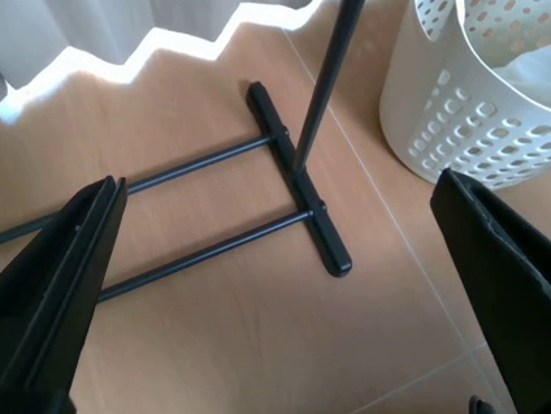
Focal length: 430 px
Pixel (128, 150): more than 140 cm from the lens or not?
no
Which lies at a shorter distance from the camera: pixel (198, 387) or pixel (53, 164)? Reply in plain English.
Between pixel (198, 387) and pixel (53, 164), the lens is nearest to pixel (198, 387).
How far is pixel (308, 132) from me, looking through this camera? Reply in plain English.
In camera coordinates, pixel (308, 132) has a depth of 61.8 cm.
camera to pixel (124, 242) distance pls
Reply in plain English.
The depth of pixel (124, 242) is 72.3 cm.
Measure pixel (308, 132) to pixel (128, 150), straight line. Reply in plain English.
Taking depth into account, pixel (308, 132) and pixel (128, 150) are 36.5 cm apart.
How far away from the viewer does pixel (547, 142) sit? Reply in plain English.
The z-distance from the camera to pixel (547, 142) is 56.1 cm.
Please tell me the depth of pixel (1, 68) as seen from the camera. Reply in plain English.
The distance between the lens and pixel (1, 68) is 70.5 cm.
